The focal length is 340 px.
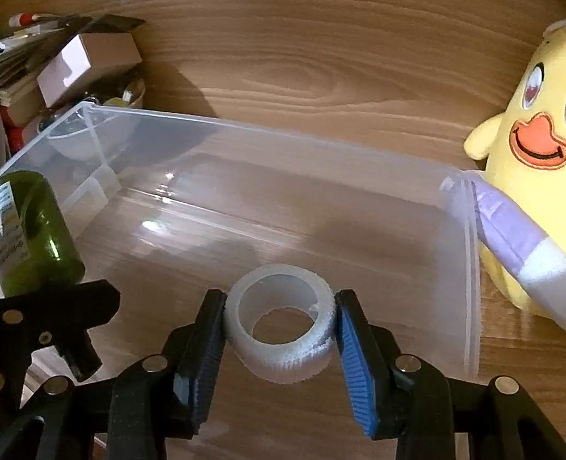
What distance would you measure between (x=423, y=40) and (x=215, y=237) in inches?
8.12

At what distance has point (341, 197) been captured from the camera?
0.194 m

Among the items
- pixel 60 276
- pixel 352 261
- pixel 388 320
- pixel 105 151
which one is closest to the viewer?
pixel 60 276

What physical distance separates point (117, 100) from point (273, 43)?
0.448 ft

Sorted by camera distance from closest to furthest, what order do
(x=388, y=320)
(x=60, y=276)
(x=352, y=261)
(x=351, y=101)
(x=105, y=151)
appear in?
(x=60, y=276) → (x=388, y=320) → (x=352, y=261) → (x=105, y=151) → (x=351, y=101)

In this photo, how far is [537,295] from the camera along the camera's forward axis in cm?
11.1

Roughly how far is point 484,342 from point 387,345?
0.123m

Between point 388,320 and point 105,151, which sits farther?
point 105,151

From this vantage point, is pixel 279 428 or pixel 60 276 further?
pixel 279 428

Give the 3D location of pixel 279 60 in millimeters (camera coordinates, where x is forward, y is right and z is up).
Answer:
(246, -2, 136)

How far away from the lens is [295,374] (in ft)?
0.352

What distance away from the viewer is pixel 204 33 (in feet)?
0.798

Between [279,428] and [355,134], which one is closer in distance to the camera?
[279,428]

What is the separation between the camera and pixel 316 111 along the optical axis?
27.1cm

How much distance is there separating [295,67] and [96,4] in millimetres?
210

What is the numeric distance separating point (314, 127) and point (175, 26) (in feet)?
0.503

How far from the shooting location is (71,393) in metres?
0.064

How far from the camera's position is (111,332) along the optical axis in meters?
0.172

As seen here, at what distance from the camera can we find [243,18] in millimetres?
227

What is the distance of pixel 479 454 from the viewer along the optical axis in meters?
0.056

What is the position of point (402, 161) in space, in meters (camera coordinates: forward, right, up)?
(0.159, 0.060, 0.034)

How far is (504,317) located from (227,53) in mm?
287

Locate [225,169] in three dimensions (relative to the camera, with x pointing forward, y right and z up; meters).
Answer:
(0.205, -0.035, 0.038)
